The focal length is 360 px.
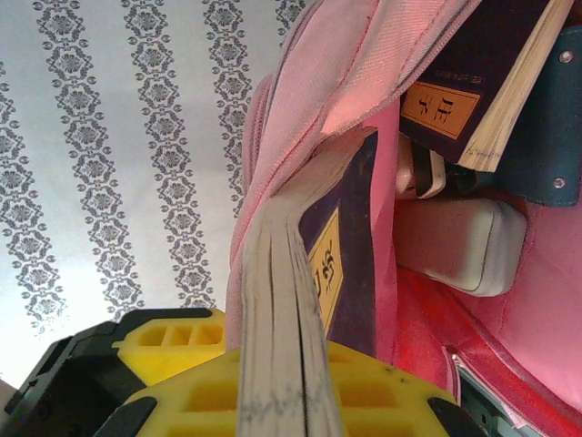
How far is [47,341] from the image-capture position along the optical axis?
66.9 centimetres

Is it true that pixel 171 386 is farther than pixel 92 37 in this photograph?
No

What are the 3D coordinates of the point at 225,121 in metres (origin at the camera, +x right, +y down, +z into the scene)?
(-0.126, -0.193, 0.683)

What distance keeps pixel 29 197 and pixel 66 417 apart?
619 mm

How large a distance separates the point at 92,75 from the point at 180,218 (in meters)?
0.29

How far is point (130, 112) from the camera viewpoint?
2.103ft

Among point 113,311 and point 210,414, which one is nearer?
point 210,414

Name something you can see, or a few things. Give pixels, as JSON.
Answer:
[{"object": "thick dark navy softcover book", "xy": [350, 237]}, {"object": "pale grey rounded case", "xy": [455, 240]}, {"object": "orange label", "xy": [441, 109]}]

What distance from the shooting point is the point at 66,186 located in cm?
63.4

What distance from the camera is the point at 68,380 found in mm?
140

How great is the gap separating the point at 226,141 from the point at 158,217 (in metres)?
0.20

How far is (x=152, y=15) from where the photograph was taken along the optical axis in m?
0.62

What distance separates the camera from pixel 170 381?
2.72 inches

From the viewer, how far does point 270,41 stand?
674 mm

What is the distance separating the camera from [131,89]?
2.086 feet

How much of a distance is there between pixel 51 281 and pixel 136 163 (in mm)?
269

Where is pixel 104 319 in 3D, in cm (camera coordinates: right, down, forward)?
(-36.3, 18.7, 68.9)

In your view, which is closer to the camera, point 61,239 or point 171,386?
point 171,386
